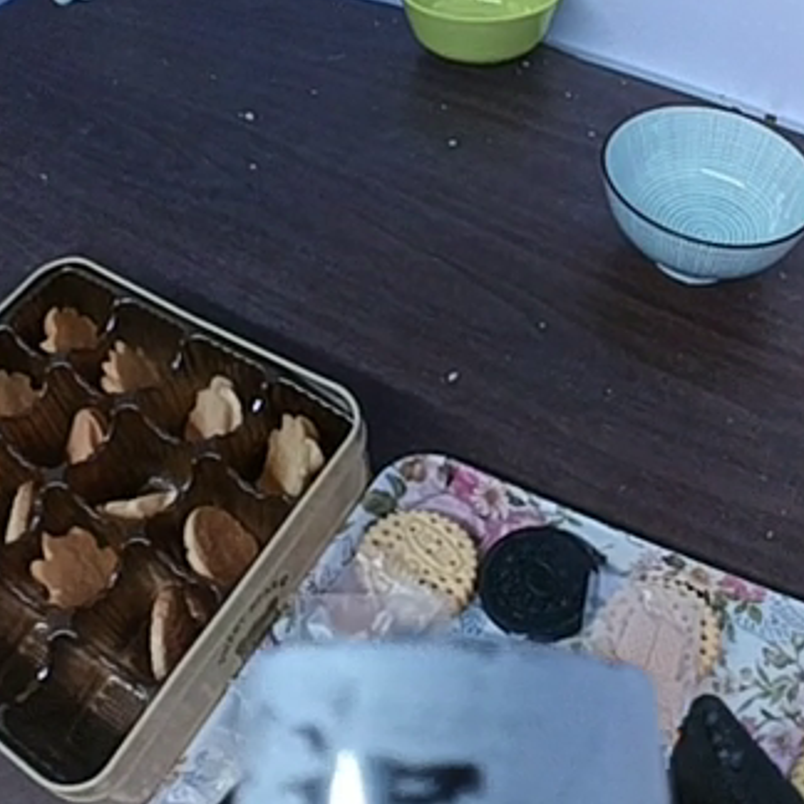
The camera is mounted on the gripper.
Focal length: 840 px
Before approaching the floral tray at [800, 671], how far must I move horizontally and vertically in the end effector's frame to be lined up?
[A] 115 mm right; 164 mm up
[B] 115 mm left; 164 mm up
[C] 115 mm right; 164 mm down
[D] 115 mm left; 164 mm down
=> [C]
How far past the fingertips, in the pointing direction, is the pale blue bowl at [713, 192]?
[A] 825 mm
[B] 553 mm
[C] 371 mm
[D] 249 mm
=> [C]
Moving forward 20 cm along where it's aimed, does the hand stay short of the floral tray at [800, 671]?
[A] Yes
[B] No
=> [B]
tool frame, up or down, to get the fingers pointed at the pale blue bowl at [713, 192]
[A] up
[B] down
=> [B]
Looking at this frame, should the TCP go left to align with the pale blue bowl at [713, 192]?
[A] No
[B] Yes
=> [A]
